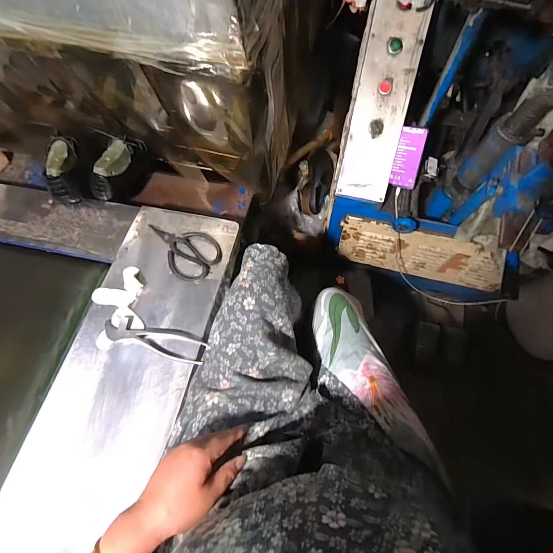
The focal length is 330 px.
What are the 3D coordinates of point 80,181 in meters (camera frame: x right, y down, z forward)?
(-0.426, -0.212, 0.731)

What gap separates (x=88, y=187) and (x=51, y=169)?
0.07 m

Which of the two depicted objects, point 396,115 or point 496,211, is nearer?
point 496,211

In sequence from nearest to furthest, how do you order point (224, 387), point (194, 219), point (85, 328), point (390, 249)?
1. point (224, 387)
2. point (85, 328)
3. point (194, 219)
4. point (390, 249)

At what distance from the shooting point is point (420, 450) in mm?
493

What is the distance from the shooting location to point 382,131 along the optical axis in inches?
29.95

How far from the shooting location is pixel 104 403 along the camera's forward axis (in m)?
0.59

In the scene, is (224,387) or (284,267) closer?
(224,387)

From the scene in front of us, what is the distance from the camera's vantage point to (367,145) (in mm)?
778

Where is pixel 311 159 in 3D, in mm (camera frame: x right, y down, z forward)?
(127, -425, 1136)

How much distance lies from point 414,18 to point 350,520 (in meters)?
0.89

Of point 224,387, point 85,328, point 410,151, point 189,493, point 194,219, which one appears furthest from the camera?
point 410,151

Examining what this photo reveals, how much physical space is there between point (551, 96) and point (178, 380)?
802mm

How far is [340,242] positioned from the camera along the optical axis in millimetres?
1067

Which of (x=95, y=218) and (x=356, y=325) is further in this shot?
(x=95, y=218)

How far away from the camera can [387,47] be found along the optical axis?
69.4cm

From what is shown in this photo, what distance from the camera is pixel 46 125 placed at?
812 millimetres

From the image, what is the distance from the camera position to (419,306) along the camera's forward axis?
4.162 ft

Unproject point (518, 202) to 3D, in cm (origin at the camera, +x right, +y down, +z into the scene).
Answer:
(41.3, -12.8, 52.0)

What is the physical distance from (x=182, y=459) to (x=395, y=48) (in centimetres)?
87.0

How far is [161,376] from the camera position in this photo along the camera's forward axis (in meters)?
0.59

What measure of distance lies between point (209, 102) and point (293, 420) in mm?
551

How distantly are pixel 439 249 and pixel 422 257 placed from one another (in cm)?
7.4
